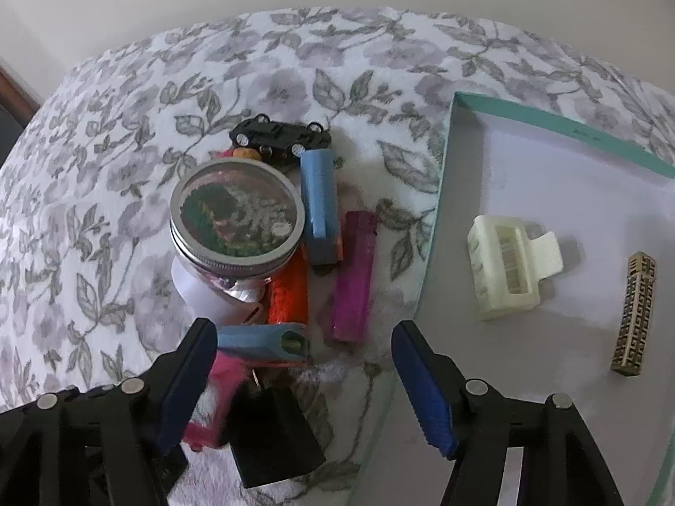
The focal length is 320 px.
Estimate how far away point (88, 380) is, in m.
0.21
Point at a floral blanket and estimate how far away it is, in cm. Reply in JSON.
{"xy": [70, 246], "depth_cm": 27.8}
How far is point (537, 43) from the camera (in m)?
0.23
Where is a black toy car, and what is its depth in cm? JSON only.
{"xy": [279, 141], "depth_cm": 21.6}
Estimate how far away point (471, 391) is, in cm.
6.5
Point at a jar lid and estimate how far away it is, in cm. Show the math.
Position in the image: (236, 216)
Edge pixels: (171, 216), (304, 219)
Apparent size = sqrt((304 - 171)^2 + (219 - 216)^2) = 133 px
True size ≈ 6.7 cm
Distance from the camera = focal length * true size / apparent size = 320 * 6.7 / 133 = 16.1 cm
